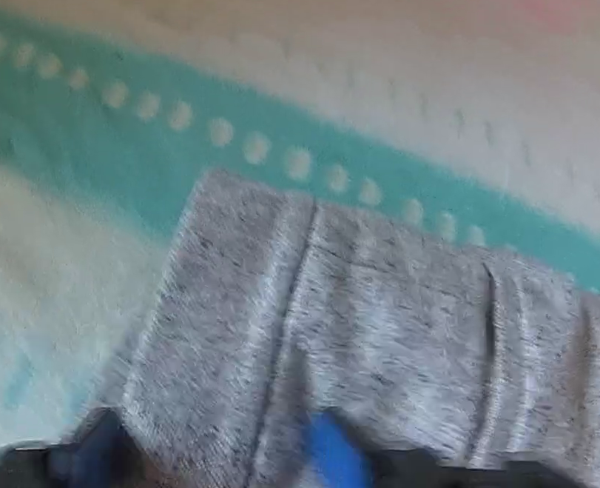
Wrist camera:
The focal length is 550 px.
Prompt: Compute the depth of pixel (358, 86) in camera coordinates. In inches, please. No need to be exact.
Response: approx. 11 in

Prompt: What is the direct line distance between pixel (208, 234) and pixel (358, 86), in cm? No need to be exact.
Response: approx. 14 cm

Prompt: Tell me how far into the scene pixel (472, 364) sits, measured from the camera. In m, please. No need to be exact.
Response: approx. 0.18 m

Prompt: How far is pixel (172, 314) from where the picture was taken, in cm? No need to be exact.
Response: approx. 16 cm

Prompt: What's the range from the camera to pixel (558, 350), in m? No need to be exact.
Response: approx. 0.19 m

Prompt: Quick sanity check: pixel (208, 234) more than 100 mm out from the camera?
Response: yes

